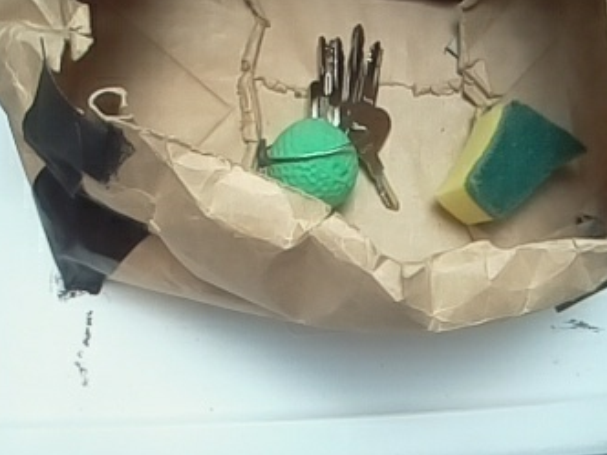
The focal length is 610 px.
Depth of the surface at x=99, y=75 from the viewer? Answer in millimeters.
Roughly 304 mm from the viewpoint.
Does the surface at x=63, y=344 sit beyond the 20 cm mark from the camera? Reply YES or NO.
YES
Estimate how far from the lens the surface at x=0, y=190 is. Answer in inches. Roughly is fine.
11 in from the camera.
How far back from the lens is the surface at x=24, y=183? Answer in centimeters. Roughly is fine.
It's 29 cm away.
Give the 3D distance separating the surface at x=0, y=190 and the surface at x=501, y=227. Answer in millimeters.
Looks like 238 mm.
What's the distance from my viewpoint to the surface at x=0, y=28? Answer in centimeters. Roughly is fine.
Approximately 20 cm.
